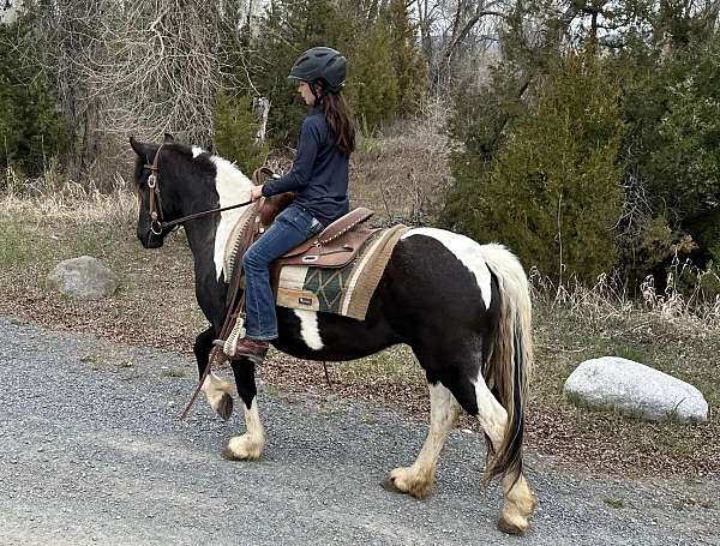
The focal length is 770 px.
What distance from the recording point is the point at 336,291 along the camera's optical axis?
14.1 feet

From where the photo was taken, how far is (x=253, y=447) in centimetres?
485

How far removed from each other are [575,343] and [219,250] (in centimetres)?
397

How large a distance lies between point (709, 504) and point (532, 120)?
5.15 meters

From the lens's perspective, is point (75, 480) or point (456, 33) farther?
point (456, 33)

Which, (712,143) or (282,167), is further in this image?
(282,167)

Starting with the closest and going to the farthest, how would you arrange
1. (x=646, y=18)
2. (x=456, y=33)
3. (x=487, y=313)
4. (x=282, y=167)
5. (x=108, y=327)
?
(x=487, y=313), (x=108, y=327), (x=646, y=18), (x=282, y=167), (x=456, y=33)

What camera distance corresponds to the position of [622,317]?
7895 millimetres

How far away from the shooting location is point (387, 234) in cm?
442

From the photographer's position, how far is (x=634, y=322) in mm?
7828

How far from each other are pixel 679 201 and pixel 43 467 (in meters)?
7.58

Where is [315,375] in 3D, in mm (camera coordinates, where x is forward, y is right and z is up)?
(6609, -386, -875)

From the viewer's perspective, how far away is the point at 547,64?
9836 mm

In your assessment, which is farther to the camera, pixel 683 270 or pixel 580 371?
pixel 683 270

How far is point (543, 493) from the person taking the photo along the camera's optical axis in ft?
15.2

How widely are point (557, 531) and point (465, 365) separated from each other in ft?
3.44

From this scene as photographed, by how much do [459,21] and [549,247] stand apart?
71.2ft

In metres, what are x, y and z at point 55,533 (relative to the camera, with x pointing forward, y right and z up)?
(3.82, -1.51, -1.29)

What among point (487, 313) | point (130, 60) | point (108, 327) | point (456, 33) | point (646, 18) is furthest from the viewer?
point (456, 33)

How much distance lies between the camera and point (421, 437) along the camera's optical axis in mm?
5410

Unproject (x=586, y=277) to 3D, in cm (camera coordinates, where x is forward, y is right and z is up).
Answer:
(842, 247, -5)

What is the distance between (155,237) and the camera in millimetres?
5203

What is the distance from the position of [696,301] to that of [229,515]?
242 inches
